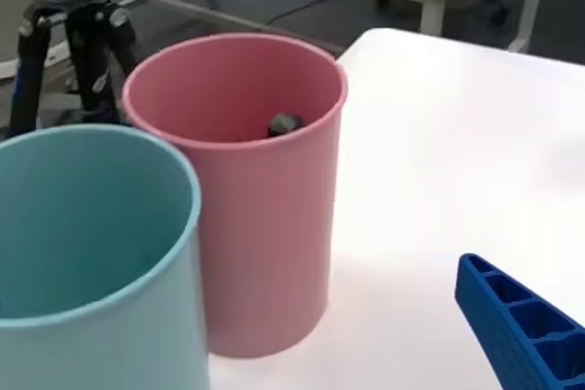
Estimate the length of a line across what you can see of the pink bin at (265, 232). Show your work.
Actual span ≈ 26.2 cm
Edges: (215, 37), (316, 324)
Apparent span = √((316 - 215)² + (324 - 37)²) = 304 px
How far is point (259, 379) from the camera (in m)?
0.488
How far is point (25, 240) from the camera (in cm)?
41.5
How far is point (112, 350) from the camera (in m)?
0.301
